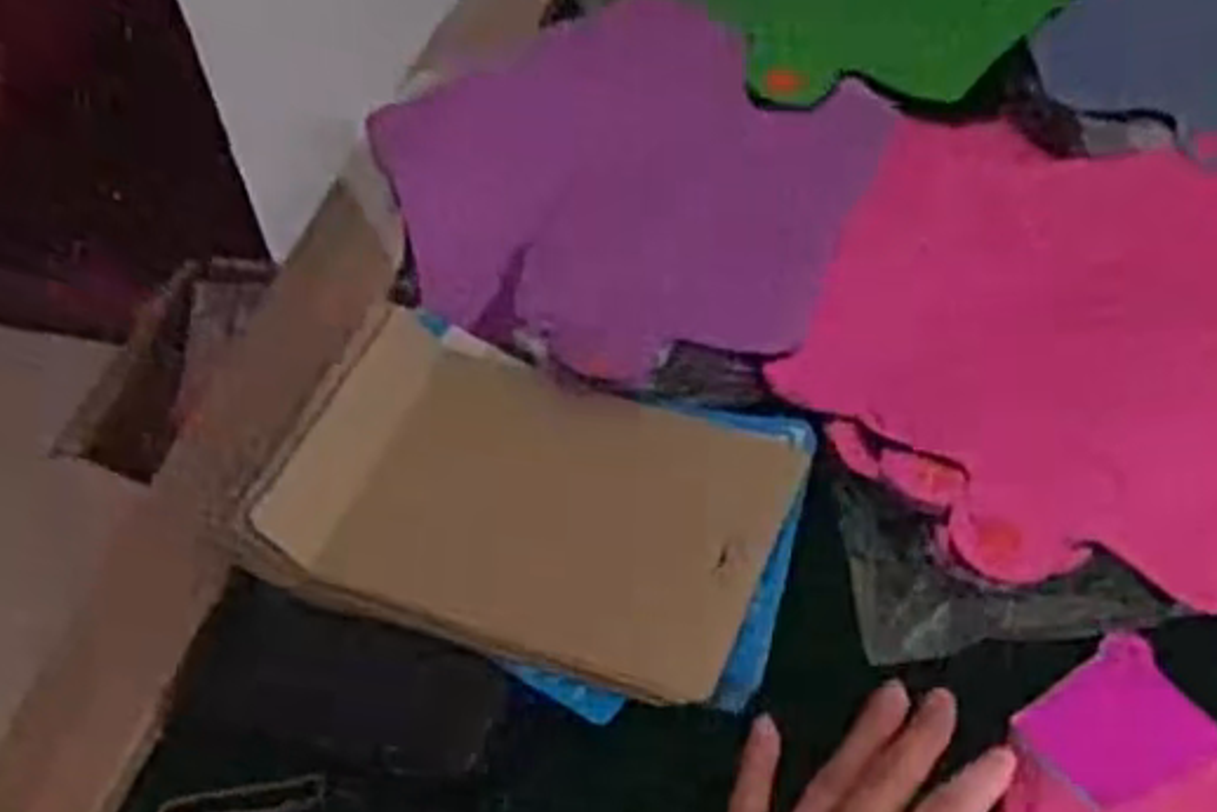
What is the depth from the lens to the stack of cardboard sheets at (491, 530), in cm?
51.1
